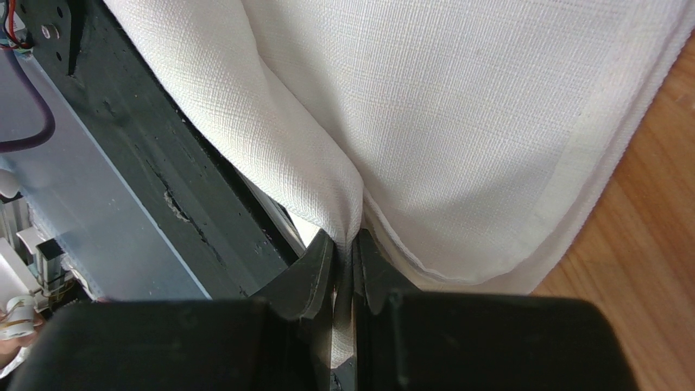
> The surface at column 233, row 132 to the surface at column 660, row 30, how far?
[A] 0.123 meters
[B] 0.482 meters
[C] 0.243 meters
A
> The surface at column 173, row 119 to the surface at column 627, row 284, how far?
[A] 0.461 meters
[B] 0.232 meters
B
> The surface at column 99, row 245 to the surface at column 689, row 156, how far?
[A] 0.907 meters
[B] 0.290 meters
[C] 0.513 meters
[D] 0.164 meters
C
